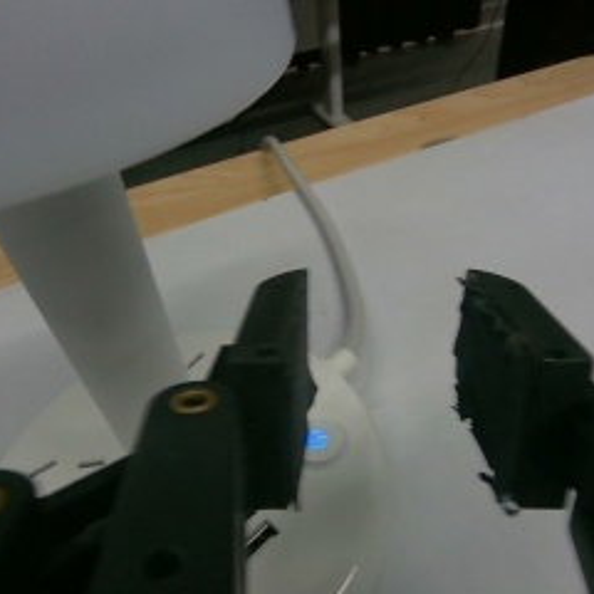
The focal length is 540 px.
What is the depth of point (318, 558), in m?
0.134
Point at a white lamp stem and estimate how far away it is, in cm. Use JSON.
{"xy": [68, 238], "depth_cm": 9.1}
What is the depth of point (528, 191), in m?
0.309
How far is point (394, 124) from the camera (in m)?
0.409
